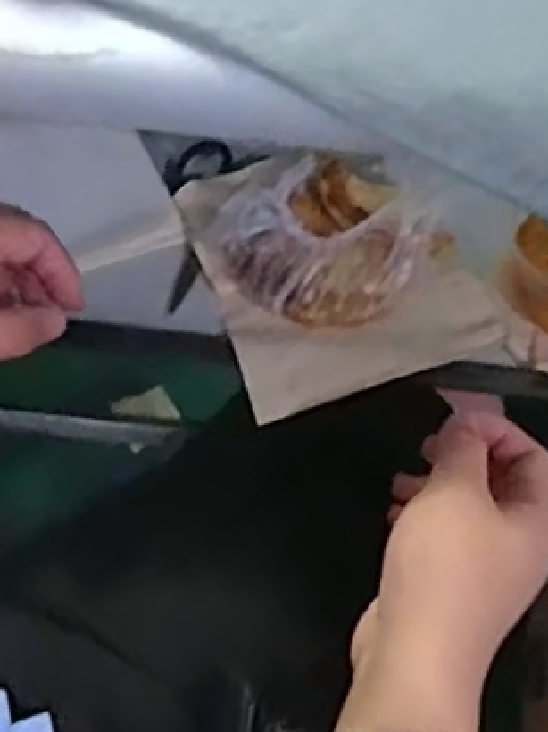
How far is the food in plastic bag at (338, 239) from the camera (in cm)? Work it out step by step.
Edge pixels: (240, 188), (399, 301)
True span ≈ 9.9 cm
Apparent span = √((399 − 240)² + (301 − 188)²) = 195 px
Focal length ≈ 1080 px
Distance from the camera = focal length × true span ÷ apparent span = 1080 × 9.9 ÷ 195 = 54.8 cm
